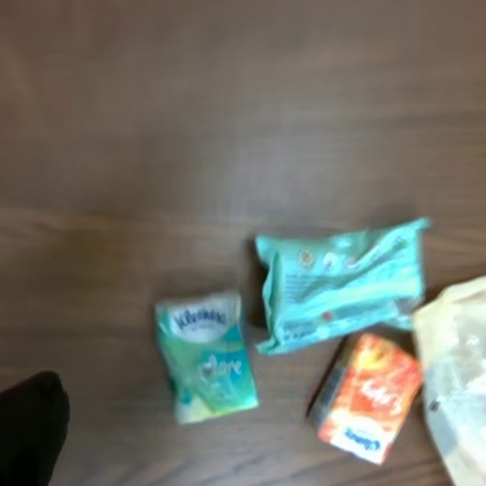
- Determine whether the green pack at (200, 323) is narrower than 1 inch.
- no
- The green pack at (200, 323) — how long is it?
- 2.8 inches
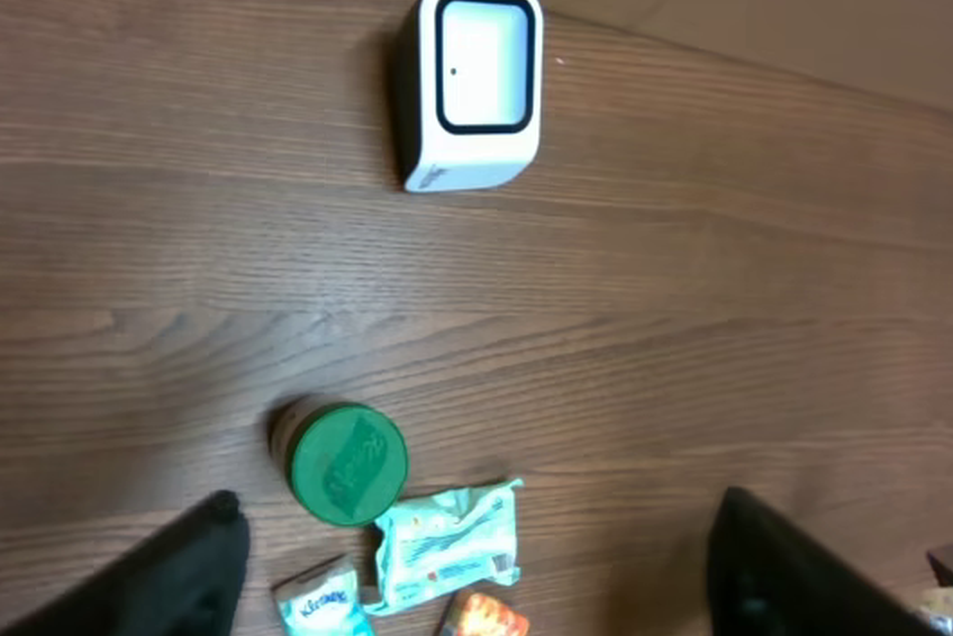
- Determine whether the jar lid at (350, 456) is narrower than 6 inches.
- yes
